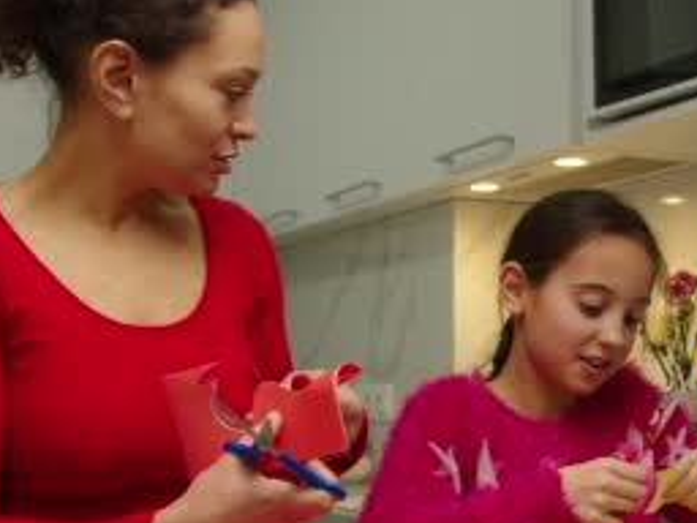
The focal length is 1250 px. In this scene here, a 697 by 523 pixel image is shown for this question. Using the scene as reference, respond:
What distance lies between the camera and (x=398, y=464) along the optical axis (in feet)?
4.01

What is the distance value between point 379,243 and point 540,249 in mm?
1562

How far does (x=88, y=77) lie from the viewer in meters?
1.04

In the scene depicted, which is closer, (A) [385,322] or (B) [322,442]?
(B) [322,442]

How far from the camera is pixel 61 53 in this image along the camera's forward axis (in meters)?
1.07

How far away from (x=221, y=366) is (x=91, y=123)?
0.22 metres

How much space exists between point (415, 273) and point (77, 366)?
178 centimetres

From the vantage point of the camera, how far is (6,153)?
10.5 feet

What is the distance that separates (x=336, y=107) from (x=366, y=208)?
270mm

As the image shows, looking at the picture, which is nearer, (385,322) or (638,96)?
(638,96)

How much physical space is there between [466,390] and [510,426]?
57mm

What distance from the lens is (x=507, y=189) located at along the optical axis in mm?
2385

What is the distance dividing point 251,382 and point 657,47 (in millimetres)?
920

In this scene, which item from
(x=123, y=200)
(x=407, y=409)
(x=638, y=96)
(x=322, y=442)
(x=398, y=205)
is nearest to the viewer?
(x=322, y=442)

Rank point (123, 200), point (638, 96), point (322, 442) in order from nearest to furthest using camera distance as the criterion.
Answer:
point (322, 442), point (123, 200), point (638, 96)

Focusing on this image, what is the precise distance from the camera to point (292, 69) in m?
3.00

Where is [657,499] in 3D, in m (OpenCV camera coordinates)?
(0.27, 0.20, 1.06)

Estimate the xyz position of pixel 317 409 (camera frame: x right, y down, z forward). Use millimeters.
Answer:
(-22, 104, 874)

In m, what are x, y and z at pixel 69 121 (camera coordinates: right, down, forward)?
(-0.23, -0.11, 1.05)

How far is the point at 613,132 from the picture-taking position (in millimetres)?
1810

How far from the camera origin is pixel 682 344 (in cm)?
201

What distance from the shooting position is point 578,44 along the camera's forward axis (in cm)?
189

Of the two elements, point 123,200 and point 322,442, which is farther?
point 123,200
